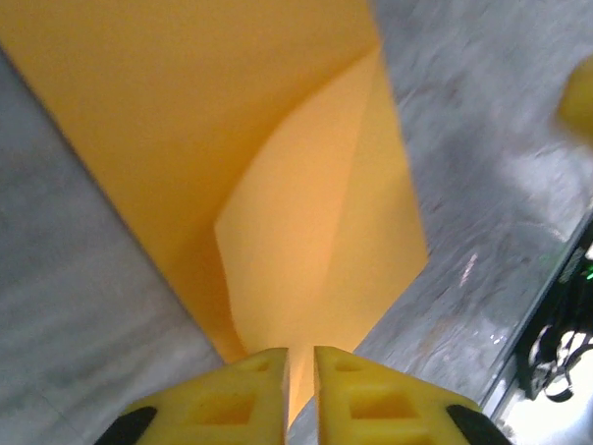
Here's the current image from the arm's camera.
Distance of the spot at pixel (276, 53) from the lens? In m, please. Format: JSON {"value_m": 0.103}
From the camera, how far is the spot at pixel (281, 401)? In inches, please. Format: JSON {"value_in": 2.6}
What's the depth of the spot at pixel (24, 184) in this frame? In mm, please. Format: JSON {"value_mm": 72}
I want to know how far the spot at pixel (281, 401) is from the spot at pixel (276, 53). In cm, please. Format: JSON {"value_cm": 8.5}
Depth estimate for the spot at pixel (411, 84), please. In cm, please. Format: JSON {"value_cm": 14.3}
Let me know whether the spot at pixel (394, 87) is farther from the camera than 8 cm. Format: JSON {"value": true}
